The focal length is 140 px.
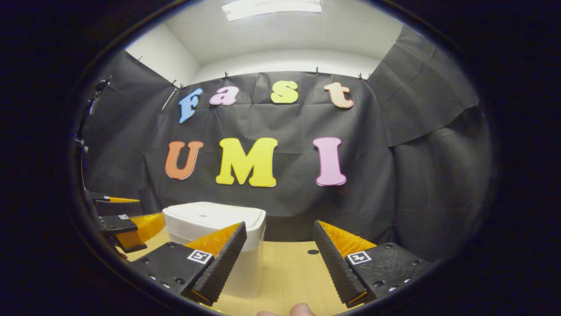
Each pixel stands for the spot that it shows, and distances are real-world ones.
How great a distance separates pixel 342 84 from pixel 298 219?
3.580 ft

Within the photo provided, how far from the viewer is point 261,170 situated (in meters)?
0.755

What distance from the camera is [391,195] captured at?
24.87 inches

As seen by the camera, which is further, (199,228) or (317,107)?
(317,107)

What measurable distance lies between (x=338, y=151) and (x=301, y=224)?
49.5cm

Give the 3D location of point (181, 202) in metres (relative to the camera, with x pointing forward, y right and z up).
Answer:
(0.695, -0.661, -0.287)

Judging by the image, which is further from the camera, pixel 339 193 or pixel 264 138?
pixel 264 138

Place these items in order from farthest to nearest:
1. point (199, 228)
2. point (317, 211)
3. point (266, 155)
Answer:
point (266, 155) > point (317, 211) > point (199, 228)

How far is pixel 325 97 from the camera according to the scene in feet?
2.738

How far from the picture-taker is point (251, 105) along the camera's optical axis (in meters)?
0.879

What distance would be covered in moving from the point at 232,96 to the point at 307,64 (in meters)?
1.085

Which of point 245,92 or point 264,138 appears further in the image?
point 245,92

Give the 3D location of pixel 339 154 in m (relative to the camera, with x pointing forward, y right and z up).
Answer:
(0.718, 0.308, 0.052)

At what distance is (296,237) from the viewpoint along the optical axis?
2.206ft

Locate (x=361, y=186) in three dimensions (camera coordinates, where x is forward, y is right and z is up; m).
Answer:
(0.685, 0.439, -0.150)

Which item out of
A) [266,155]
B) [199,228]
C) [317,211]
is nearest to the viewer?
[199,228]

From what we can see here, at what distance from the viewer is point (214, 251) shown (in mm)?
78

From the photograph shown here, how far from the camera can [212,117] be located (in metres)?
0.859

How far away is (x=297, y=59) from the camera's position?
4.446ft

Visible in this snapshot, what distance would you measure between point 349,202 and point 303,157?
0.385m

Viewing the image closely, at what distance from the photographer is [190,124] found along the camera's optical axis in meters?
0.851

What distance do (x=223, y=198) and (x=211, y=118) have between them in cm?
62.6

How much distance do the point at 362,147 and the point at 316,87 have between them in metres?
0.599
